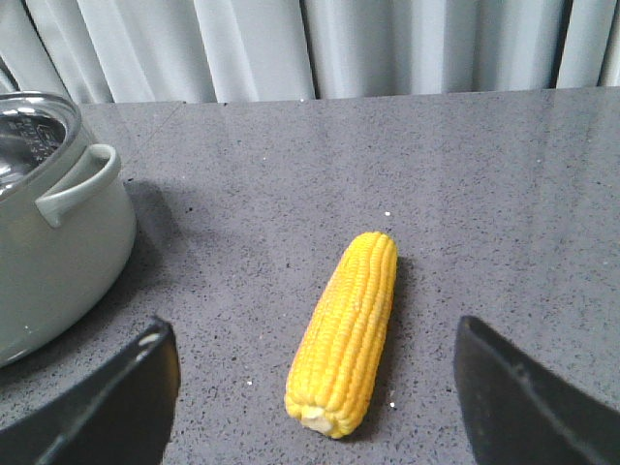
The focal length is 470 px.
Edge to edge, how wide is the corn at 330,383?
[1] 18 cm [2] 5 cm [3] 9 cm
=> 2
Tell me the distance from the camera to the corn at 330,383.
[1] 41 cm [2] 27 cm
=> 2
